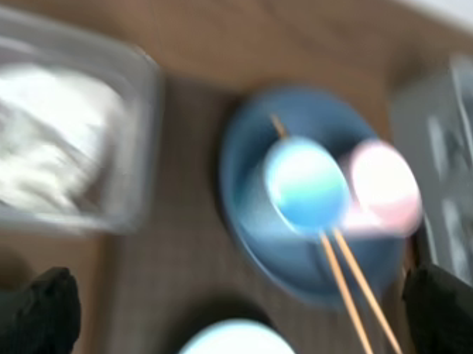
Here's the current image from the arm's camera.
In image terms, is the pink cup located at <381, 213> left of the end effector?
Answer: No
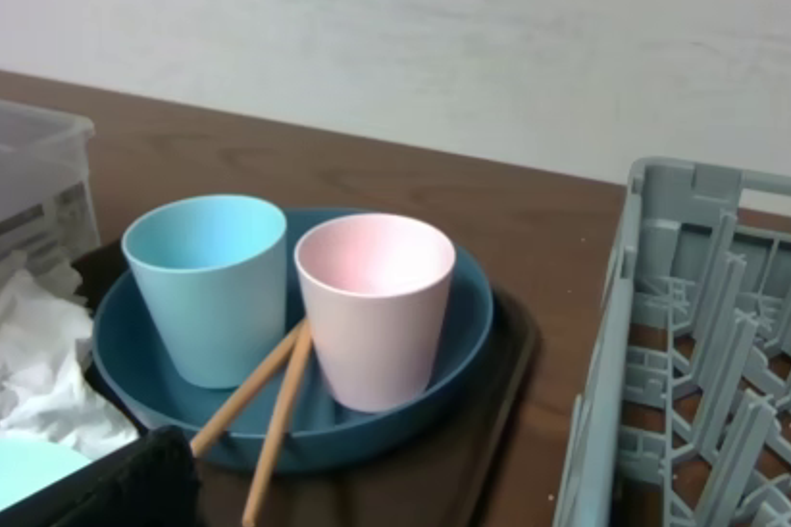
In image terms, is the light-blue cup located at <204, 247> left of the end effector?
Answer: Yes
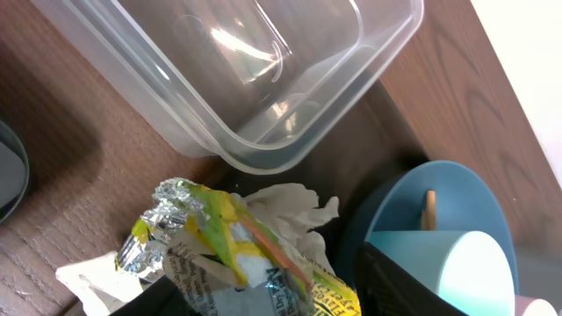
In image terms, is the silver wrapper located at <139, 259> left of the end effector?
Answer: Yes
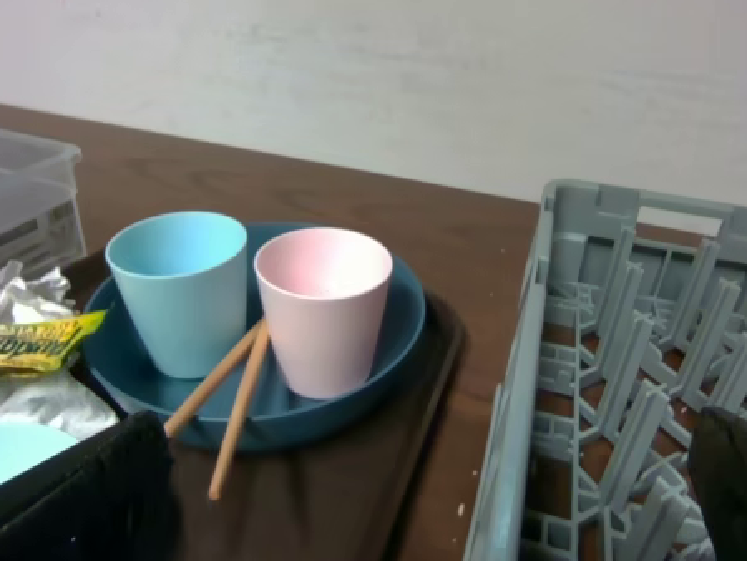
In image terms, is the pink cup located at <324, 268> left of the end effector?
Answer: Yes
